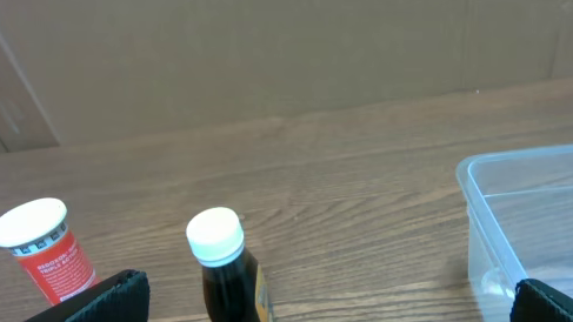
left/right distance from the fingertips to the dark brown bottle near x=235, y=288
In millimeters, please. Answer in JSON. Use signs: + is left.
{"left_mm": 54}

